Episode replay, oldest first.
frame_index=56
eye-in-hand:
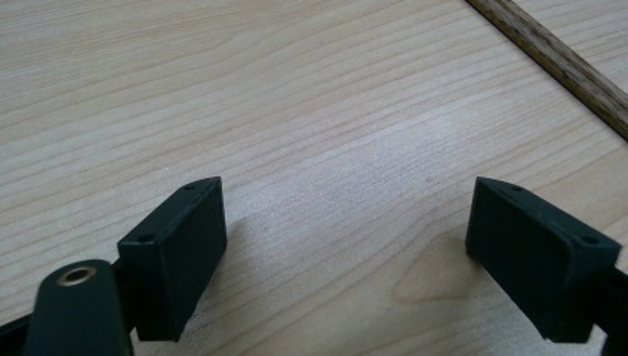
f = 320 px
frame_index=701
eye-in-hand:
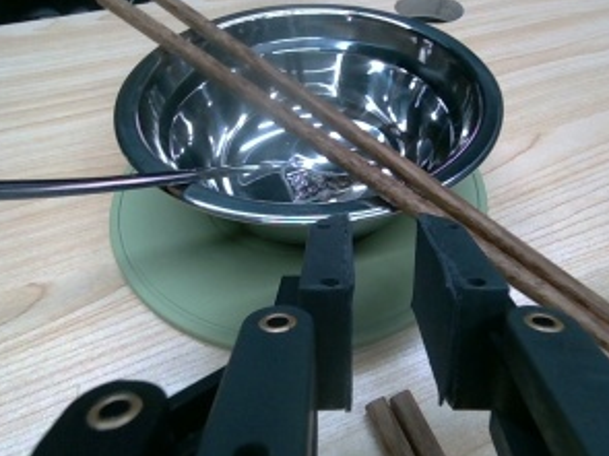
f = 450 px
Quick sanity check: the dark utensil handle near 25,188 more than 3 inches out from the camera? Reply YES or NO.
YES

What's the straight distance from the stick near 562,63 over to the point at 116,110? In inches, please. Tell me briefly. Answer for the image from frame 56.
Just about 7.4 inches.

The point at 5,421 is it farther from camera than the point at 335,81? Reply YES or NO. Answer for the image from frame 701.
NO

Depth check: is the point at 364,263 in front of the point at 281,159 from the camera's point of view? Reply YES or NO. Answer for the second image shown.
YES

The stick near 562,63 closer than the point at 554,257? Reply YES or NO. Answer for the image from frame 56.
NO

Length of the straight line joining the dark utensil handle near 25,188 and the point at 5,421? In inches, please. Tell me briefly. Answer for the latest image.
Close to 3.5 inches.

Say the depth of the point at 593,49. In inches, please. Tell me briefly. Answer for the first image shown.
Estimated at 5.7 inches.

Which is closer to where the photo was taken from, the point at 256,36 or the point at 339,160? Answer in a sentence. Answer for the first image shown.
The nearer one is the point at 339,160.

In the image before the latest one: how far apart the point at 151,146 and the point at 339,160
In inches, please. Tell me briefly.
2.8 inches or so.

